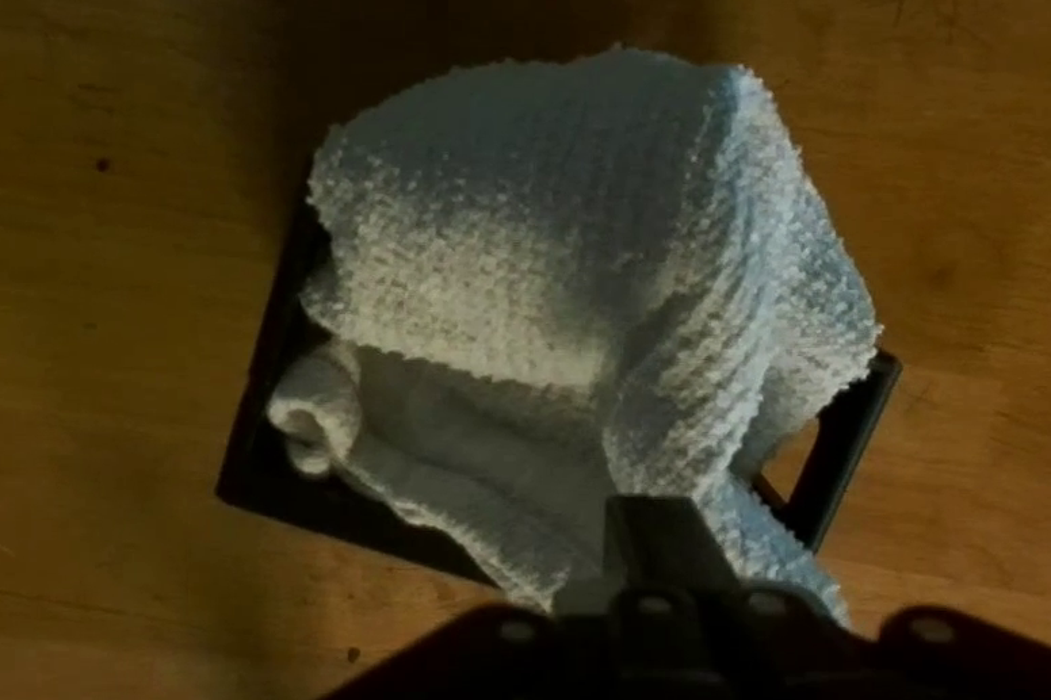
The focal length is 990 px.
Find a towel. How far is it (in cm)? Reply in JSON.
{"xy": [537, 206], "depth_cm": 18.2}
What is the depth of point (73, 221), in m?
0.336
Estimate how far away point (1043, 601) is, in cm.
37.8
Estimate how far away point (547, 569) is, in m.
0.206
